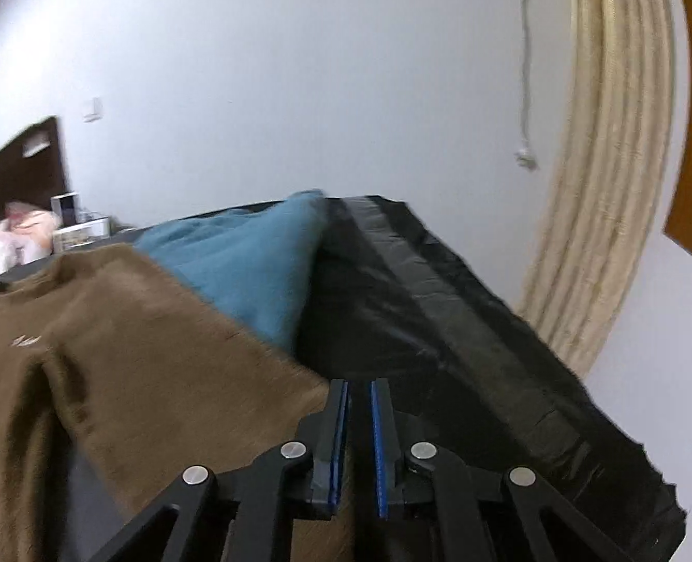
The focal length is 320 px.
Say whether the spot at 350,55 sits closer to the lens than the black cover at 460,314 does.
No.

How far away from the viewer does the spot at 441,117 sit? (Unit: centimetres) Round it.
83 cm.

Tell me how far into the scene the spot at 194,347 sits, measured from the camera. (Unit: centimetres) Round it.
20 cm.

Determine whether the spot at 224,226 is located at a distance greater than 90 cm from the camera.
No.

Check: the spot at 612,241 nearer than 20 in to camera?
No.

